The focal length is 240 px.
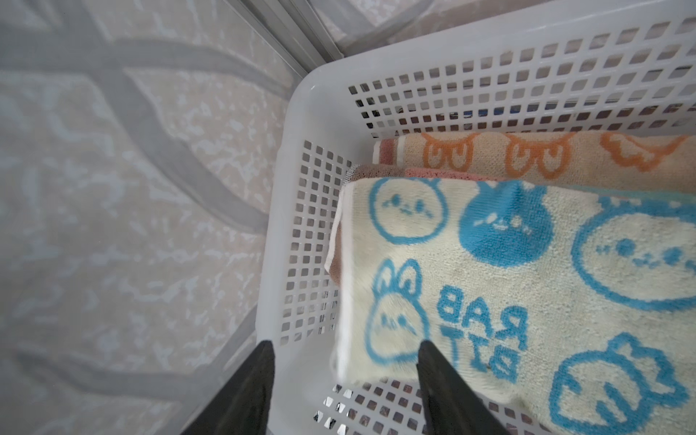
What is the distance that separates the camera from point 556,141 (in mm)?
168

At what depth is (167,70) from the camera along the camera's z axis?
15.0cm

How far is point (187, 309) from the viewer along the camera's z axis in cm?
18.3

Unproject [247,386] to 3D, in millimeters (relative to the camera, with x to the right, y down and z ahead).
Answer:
(-29, 47, 72)

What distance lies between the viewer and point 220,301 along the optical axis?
8.09 inches

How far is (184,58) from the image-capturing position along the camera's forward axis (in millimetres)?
157

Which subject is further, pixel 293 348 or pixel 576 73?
pixel 293 348

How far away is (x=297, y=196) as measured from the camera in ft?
0.683

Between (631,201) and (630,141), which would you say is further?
(630,141)

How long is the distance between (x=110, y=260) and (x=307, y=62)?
20.1cm

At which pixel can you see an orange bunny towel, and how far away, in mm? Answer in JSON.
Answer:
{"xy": [527, 154], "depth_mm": 174}

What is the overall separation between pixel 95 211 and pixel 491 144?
0.254 metres

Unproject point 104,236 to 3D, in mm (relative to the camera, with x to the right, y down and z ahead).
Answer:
(-136, 10, 137)

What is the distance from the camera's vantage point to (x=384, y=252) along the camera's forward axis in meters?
0.179

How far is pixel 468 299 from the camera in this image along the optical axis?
0.155 metres

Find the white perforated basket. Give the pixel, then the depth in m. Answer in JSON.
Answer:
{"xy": [286, 189], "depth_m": 0.203}

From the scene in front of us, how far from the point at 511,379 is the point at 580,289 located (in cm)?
6.4

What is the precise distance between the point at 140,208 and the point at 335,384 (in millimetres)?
187

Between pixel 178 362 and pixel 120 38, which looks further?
pixel 178 362
